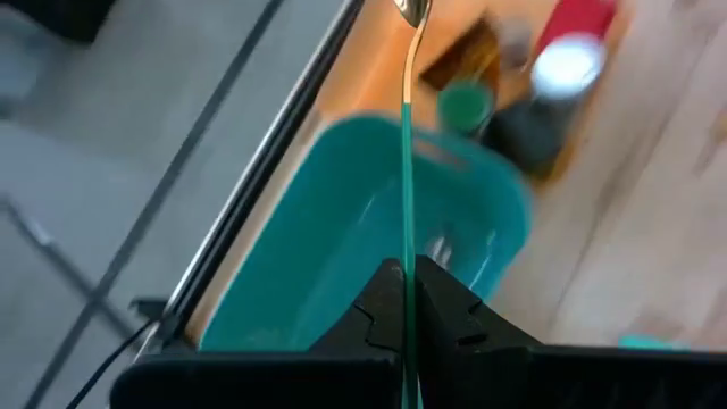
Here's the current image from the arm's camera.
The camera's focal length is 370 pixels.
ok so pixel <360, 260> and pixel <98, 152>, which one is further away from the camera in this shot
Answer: Pixel <98, 152>
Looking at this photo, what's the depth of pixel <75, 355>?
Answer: 1.62 m
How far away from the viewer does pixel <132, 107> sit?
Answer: 1.94 m
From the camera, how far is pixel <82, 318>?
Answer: 1.66 m
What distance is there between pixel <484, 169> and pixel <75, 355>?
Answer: 2.04 m
